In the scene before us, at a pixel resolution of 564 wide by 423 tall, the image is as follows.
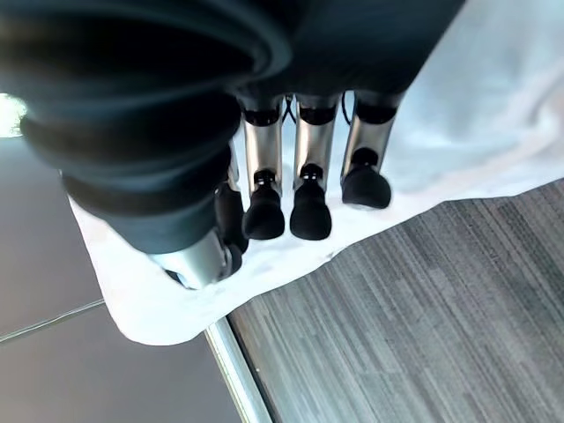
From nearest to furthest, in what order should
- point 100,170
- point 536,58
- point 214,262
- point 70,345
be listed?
1. point 100,170
2. point 214,262
3. point 536,58
4. point 70,345

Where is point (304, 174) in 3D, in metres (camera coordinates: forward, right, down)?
(0.133, 0.017, -0.024)

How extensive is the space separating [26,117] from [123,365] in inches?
46.64

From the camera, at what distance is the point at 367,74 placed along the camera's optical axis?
0.07 meters

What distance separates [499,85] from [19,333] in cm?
129.9

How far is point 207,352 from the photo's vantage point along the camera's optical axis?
1.12 meters

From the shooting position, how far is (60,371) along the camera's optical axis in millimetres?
931

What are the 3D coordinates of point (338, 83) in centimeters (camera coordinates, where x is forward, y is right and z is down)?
(7.0, 1.8, -3.5)

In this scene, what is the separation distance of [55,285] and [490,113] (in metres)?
1.27

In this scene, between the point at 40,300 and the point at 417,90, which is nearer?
the point at 417,90

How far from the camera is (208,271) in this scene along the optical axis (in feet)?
0.32

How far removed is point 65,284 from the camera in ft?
3.35

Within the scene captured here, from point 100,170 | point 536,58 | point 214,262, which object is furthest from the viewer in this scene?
point 536,58

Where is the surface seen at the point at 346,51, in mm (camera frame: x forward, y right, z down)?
(60, 17, -37)

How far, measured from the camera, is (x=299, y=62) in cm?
6.0

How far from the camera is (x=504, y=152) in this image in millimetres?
169

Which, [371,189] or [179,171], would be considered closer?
[179,171]

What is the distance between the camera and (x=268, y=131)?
120 millimetres

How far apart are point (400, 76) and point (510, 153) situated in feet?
0.48

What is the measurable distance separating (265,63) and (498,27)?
0.501 feet

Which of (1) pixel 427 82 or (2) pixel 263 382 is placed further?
(2) pixel 263 382

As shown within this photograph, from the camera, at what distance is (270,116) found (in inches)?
4.60

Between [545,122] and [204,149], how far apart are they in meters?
0.19
